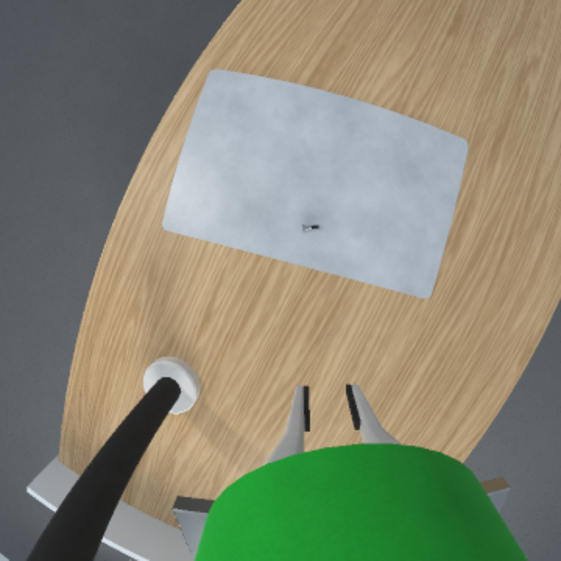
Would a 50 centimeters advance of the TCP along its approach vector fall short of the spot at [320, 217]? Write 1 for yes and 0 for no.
0
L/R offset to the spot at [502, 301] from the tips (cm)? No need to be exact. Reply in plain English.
Relative to the jaws, the side-to-side position of the spot at [502, 301] is 31 centimeters right.
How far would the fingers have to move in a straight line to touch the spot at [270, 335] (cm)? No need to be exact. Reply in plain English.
The gap between the jaw tips and the spot at [270, 335] is about 32 centimeters.
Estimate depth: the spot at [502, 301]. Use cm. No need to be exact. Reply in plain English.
From the lens, the spot at [502, 301] is about 48 centimeters away.
